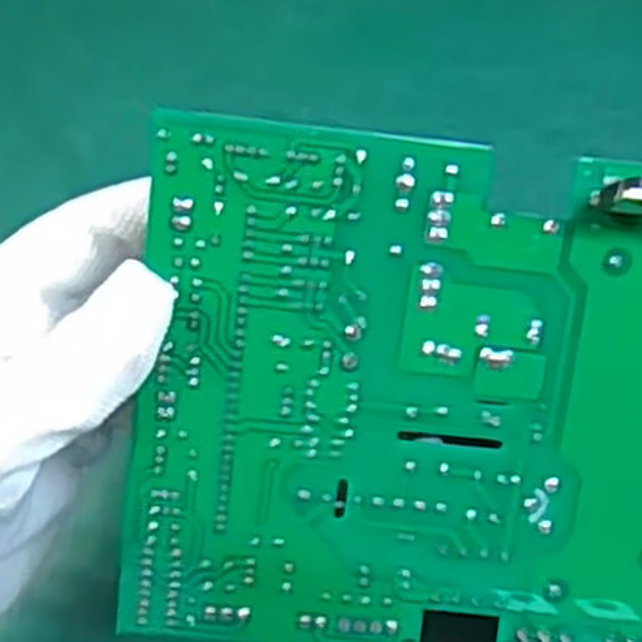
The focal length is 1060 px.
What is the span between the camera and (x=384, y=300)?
24.4 centimetres

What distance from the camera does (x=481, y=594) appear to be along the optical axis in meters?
0.259

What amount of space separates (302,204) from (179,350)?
0.044 m

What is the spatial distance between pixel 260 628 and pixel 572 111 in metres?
0.234

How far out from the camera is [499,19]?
0.412 m

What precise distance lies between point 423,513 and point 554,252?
6.9cm

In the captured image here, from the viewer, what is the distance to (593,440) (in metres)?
0.252

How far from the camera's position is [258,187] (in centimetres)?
23.8

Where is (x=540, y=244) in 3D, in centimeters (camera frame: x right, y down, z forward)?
(5.0, -1.7, 24.3)

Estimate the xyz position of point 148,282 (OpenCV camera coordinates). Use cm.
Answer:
(-3.8, -0.8, 23.6)

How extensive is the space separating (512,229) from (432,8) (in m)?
0.197

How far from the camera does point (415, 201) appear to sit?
24.0cm

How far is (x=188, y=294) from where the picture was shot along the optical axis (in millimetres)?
241

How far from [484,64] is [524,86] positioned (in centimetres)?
1.7

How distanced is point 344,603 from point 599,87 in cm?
23.5

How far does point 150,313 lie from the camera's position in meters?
0.235

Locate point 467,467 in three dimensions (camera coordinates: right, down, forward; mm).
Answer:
(35, 35, 253)

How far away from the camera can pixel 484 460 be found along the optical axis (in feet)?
0.830
